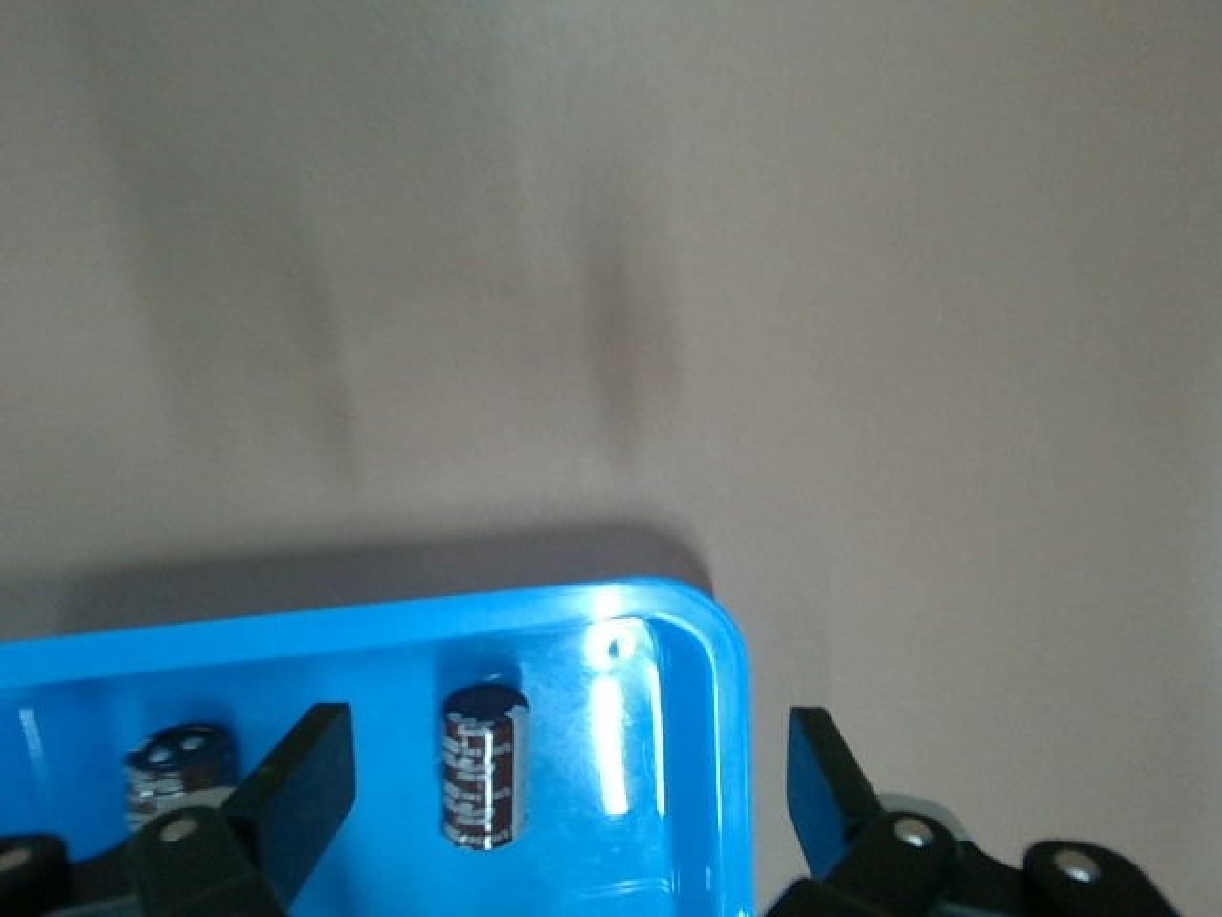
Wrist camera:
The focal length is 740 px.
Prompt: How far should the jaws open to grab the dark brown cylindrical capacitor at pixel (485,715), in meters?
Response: About 0.03 m, judging by the image.

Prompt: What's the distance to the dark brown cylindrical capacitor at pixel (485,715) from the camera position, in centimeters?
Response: Roughly 24 cm from the viewpoint.

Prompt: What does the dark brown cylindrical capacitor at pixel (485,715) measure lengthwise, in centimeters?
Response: Estimated 5 cm.

